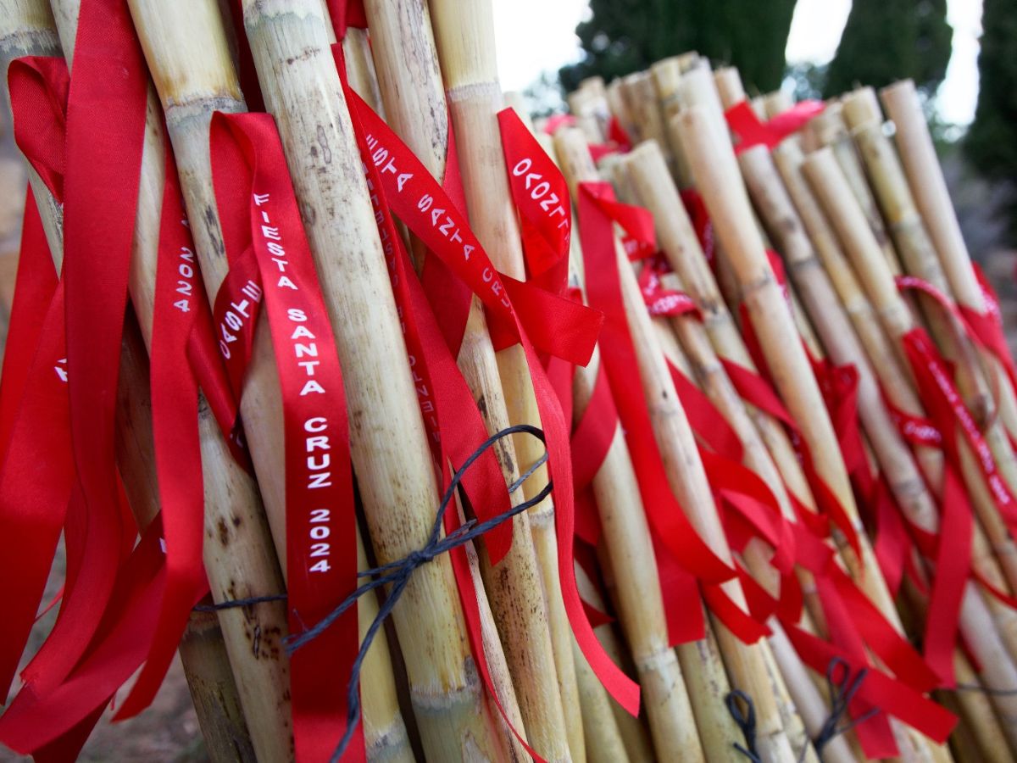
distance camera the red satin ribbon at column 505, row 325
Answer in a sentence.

The red satin ribbon at column 505, row 325 is at a depth of 57.4 cm.

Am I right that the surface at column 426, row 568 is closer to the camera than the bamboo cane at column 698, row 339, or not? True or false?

True

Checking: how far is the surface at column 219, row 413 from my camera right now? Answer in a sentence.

Measured from the camera, the surface at column 219, row 413 is 52.5 cm away.

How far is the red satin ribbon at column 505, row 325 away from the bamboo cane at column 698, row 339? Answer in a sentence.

From the red satin ribbon at column 505, row 325 to the bamboo cane at column 698, row 339 it is 30.2 cm.

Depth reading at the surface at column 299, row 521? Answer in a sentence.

Seen from the camera, the surface at column 299, row 521 lies at a depth of 49.9 cm.

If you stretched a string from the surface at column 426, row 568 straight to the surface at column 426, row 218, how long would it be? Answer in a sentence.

In the real scene, the surface at column 426, row 568 and the surface at column 426, row 218 are separated by 17.7 cm, point to point.

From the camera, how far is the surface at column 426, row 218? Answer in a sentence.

The camera's distance to the surface at column 426, row 218 comes out to 54.9 cm.

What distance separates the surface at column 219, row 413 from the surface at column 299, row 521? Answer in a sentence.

Going straight from the surface at column 219, row 413 to the surface at column 299, row 521 covers 7.1 cm.

